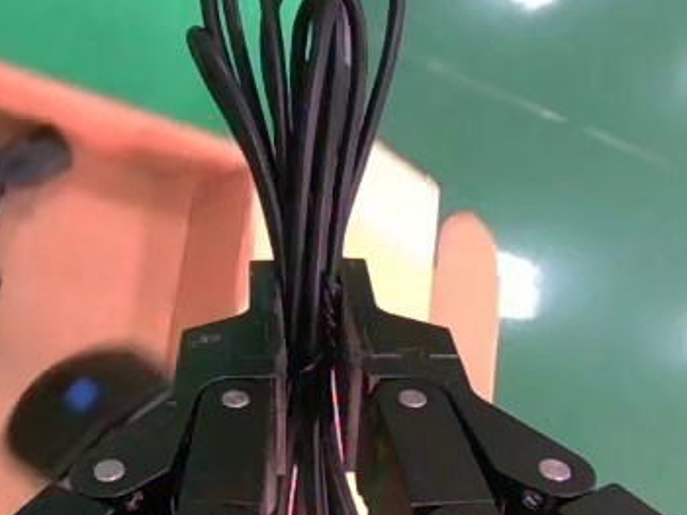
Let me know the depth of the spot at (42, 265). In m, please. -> 0.390 metres.
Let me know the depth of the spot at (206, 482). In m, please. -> 0.096 metres.
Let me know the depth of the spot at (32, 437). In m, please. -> 0.376 metres.
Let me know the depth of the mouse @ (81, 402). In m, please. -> 0.392 metres.
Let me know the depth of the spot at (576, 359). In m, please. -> 0.624 metres.
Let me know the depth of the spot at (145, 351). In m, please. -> 0.417 metres.
